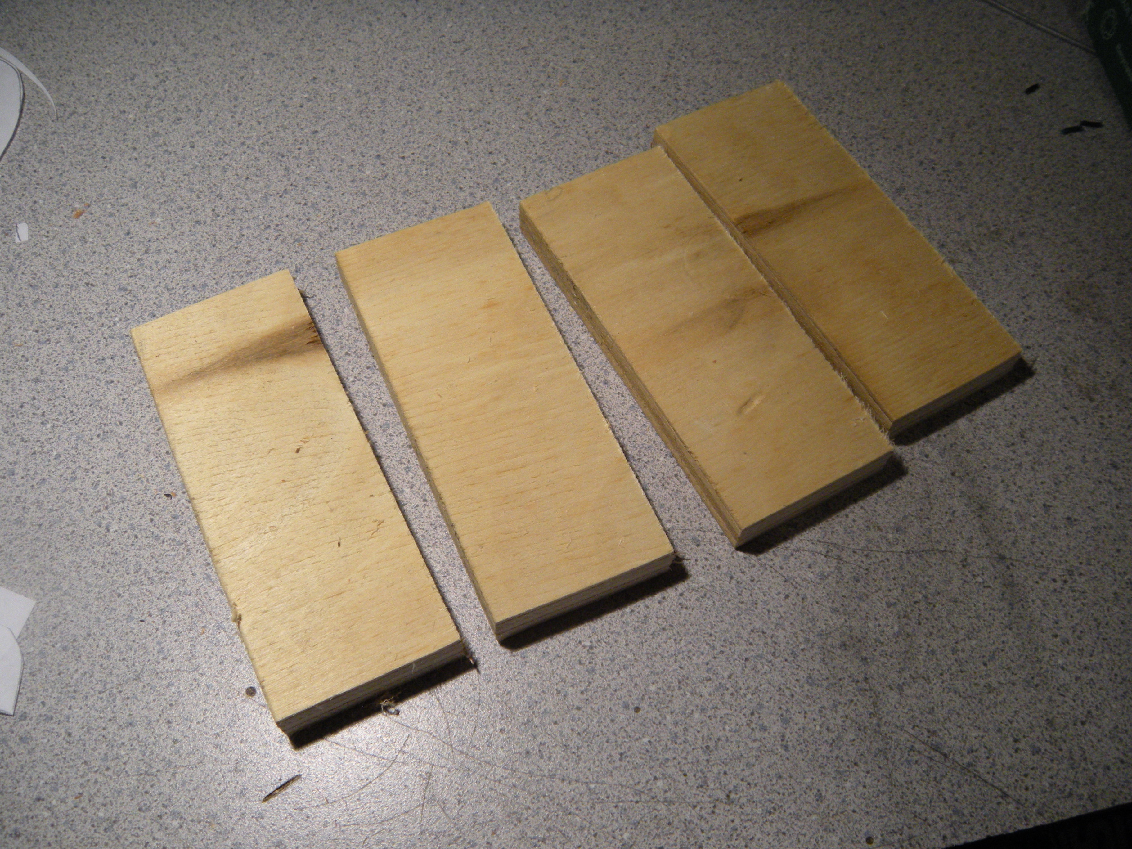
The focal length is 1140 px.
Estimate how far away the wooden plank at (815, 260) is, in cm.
33.2
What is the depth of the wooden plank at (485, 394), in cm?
30.3
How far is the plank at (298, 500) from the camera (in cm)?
29.0
